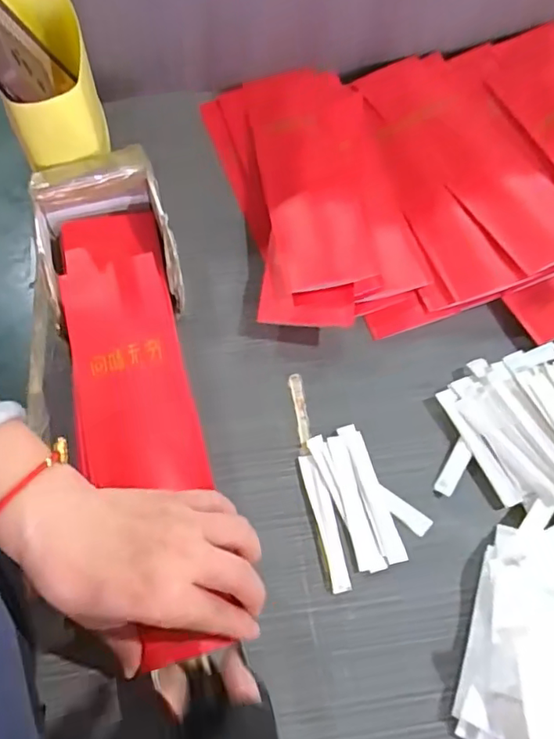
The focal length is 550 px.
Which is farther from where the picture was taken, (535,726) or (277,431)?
(277,431)

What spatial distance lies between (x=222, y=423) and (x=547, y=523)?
233mm

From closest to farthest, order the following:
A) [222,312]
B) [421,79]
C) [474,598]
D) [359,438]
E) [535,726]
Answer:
[535,726], [474,598], [359,438], [222,312], [421,79]

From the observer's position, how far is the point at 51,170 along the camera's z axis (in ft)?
1.433

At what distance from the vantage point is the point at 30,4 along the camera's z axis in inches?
17.90

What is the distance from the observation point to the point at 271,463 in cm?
40.7

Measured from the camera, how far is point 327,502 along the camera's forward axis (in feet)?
1.299

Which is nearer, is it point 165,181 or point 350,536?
point 350,536

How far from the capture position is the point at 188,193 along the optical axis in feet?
1.748

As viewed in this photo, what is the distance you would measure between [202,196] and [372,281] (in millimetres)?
198

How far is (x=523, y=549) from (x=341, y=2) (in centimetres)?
52.7

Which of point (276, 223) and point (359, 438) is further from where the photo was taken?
point (276, 223)

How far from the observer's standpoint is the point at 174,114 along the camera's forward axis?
0.556 metres

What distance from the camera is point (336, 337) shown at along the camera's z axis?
0.450 metres

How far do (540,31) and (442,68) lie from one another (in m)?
0.107

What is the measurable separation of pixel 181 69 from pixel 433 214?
1.163ft

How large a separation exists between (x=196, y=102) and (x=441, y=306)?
33.2cm

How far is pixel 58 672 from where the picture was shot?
1.121 feet

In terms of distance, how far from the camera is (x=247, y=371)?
437 mm

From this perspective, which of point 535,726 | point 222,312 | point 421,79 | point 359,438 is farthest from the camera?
point 421,79

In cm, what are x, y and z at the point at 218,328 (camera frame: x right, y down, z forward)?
(-4.9, -3.6, 45.2)

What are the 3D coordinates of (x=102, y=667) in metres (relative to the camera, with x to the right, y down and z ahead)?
(-0.110, 0.186, 0.349)

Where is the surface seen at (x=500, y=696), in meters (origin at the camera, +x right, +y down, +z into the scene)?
(0.128, 0.188, 0.335)
